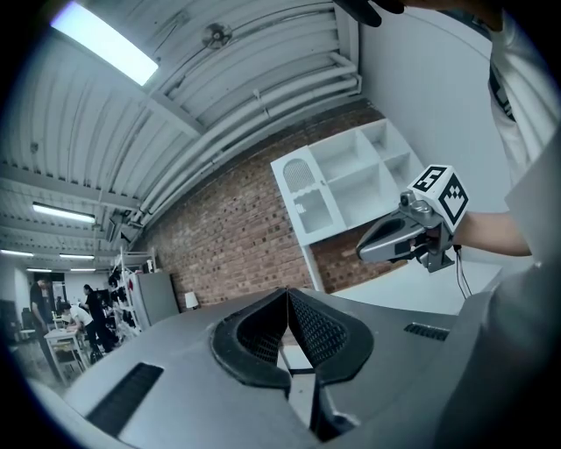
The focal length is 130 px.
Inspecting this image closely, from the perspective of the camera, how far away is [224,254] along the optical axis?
53.63 inches

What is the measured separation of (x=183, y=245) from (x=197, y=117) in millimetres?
1648

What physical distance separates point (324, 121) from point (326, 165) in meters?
0.62

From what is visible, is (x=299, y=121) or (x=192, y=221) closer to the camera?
(x=299, y=121)

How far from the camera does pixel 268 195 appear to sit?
1281 millimetres

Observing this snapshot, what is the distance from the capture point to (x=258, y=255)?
4.086 feet

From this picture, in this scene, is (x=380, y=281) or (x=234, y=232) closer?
(x=380, y=281)

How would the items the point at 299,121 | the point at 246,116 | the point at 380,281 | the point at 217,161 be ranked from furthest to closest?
1. the point at 217,161
2. the point at 299,121
3. the point at 246,116
4. the point at 380,281

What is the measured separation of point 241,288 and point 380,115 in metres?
2.39

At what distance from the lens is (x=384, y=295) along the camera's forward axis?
783 millimetres

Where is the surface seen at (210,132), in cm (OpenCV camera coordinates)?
(-71.6, -89.3, 105.4)

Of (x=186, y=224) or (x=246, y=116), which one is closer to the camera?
(x=246, y=116)

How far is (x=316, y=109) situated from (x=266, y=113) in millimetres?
590

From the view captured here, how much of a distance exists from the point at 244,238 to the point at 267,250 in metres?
0.28

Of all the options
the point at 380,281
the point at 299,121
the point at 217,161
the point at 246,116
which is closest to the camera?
the point at 380,281

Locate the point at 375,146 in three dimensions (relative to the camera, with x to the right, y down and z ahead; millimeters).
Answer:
(815, -681, 937)

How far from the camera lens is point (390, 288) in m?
0.78

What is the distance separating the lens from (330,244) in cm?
105.3

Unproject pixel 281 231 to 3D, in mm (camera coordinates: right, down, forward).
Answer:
(-17, 70, 1204)

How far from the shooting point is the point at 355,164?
979 millimetres

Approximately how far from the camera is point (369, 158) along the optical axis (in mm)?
798

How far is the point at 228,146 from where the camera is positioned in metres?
1.36

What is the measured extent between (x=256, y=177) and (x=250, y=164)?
20.6 cm
